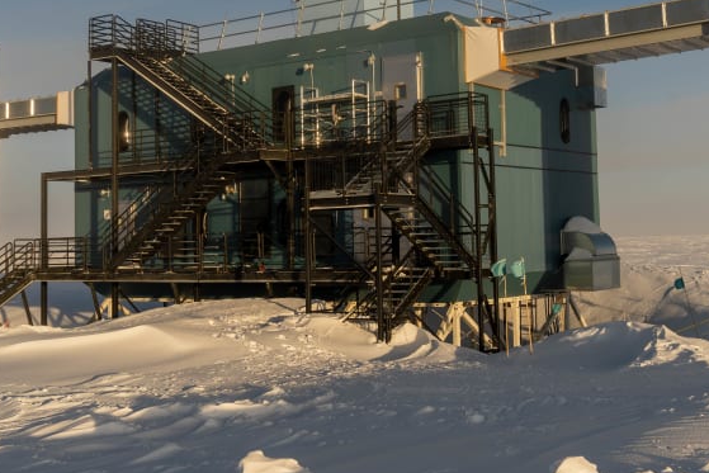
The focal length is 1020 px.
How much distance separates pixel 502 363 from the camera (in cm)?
2091

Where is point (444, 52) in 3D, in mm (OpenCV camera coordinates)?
(2408, -4918, 26952)

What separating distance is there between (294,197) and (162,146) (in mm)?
5710

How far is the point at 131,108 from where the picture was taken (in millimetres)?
33394

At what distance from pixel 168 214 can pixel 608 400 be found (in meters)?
16.5

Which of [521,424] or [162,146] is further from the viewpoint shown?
[162,146]

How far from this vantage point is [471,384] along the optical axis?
17.6m

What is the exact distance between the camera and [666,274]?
41.8m

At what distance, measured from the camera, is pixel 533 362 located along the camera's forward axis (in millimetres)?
21110

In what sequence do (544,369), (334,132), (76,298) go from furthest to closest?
(76,298)
(334,132)
(544,369)

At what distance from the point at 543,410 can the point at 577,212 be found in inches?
695

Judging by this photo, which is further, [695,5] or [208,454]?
[695,5]

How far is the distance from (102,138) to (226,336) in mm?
13943

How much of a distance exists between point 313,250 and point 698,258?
49.8 metres

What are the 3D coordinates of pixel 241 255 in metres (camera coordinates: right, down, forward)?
(-3.34, 0.54, 30.55)

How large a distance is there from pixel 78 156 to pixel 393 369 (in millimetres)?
19272

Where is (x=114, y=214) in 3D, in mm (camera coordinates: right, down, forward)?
(-6719, -628, 28956)

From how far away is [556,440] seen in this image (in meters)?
11.9

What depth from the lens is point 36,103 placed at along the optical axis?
36567mm

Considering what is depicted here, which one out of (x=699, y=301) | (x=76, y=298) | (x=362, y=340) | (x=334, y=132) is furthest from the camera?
(x=76, y=298)

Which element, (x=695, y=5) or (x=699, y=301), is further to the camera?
(x=699, y=301)

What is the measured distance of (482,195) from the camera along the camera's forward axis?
2715 cm

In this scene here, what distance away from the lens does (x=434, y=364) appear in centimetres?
2085
